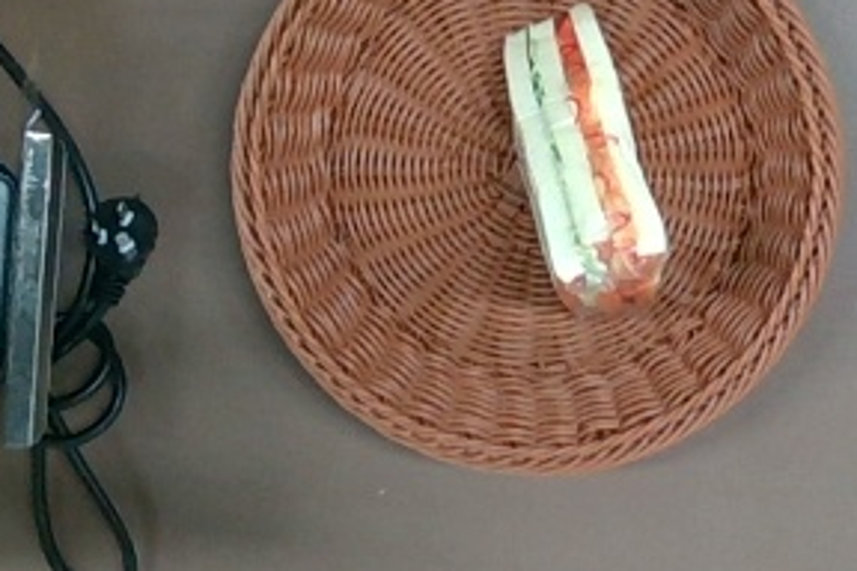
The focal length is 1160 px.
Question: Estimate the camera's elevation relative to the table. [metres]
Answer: 0.598 m

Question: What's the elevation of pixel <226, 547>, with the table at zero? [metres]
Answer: 0.000 m

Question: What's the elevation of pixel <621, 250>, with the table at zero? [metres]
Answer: 0.121 m

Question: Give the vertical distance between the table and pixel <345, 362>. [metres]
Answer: 0.045 m

